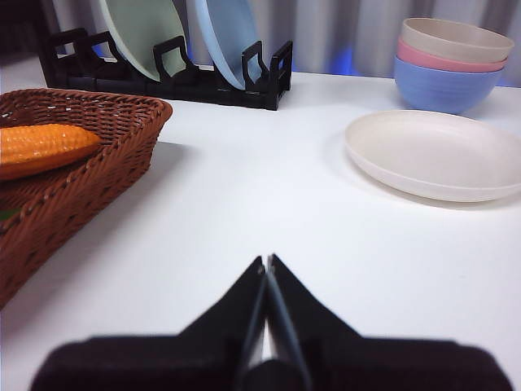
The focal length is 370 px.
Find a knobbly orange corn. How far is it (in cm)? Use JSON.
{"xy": [44, 147], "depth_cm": 34.0}
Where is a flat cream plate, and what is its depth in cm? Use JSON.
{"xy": [435, 155], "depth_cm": 43.8}
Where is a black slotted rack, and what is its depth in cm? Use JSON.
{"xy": [176, 73], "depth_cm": 64.3}
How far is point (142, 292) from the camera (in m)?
0.261
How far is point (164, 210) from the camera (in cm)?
34.5
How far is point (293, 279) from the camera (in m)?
0.108
